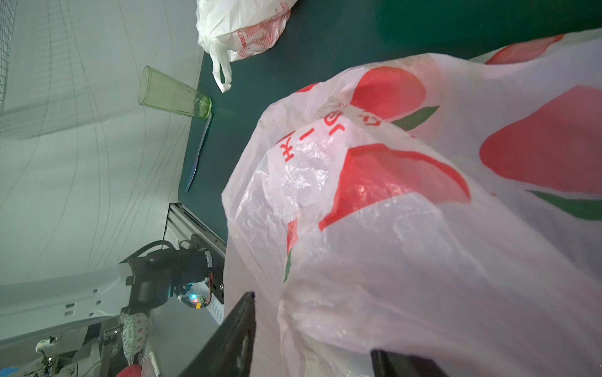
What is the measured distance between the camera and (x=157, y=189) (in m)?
0.637

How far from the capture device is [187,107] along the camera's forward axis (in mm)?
518

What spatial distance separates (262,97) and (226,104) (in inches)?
5.30

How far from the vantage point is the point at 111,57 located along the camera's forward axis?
19.88 inches

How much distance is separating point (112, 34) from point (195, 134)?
26.6 cm

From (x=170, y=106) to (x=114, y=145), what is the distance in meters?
0.201

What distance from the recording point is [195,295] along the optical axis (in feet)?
1.514

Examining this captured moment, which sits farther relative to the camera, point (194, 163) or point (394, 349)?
point (194, 163)

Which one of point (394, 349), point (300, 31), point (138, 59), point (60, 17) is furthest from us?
point (138, 59)

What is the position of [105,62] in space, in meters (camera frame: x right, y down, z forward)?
(-0.473, -0.272, 0.500)

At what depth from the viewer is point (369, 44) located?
27.8 centimetres

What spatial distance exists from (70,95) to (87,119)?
51mm

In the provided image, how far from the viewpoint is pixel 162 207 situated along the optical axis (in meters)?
0.659

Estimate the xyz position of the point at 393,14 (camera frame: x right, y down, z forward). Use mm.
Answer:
(110, -197, 261)

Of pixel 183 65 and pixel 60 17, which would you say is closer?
pixel 60 17

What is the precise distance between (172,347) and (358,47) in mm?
771

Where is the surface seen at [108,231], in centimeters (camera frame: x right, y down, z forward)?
(-54.0, 11.8, 58.0)

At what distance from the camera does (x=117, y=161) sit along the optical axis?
0.556 meters

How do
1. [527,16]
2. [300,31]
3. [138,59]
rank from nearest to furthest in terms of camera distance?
1. [527,16]
2. [300,31]
3. [138,59]

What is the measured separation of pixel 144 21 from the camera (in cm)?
53.1

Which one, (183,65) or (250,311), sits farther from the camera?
(183,65)

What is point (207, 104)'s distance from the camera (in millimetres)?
555

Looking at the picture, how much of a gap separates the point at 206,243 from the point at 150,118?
37.1cm
